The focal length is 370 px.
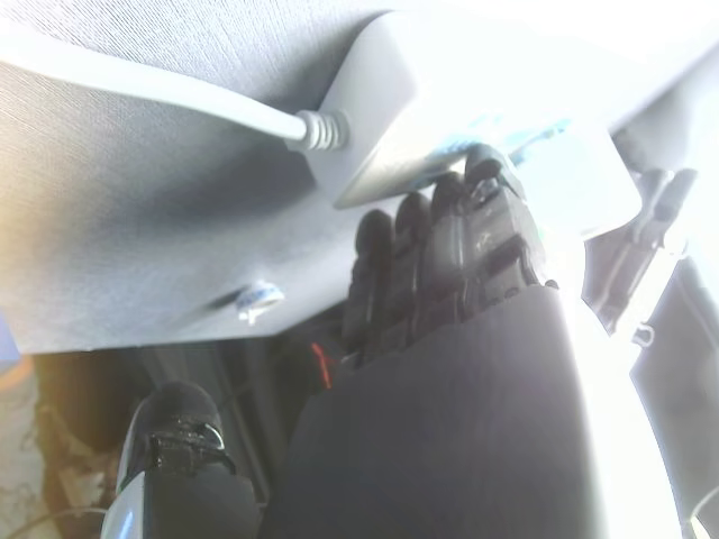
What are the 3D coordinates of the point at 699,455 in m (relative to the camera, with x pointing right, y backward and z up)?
(0.422, -0.487, -0.227)

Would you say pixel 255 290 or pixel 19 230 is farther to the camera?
pixel 255 290

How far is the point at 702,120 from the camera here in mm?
430

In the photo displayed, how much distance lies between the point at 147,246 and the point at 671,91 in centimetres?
57.1

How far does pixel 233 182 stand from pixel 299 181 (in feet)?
0.12

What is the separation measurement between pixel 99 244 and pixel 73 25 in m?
0.10

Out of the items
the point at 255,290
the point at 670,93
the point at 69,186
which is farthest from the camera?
the point at 670,93

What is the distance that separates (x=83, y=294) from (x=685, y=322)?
68.9cm

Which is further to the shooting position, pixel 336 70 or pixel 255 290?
pixel 255 290

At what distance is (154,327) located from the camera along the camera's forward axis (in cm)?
28.5

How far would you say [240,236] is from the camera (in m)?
0.21

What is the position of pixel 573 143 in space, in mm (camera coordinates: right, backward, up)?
(99, -193, 75)

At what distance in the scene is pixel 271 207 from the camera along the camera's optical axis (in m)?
0.19

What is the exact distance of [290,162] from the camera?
0.523 feet

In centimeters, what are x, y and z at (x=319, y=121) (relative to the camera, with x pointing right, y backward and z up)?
(-2.0, -11.3, 5.0)

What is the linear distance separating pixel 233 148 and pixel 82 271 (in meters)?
0.09

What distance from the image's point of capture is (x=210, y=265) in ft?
0.75

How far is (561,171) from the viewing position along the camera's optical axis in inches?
7.78

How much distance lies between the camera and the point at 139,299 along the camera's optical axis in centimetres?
22.2

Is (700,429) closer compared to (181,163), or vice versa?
(181,163)

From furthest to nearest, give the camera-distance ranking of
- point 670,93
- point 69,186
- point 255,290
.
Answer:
point 670,93, point 255,290, point 69,186

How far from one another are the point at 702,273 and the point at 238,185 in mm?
645

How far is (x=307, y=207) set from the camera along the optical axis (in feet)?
0.71
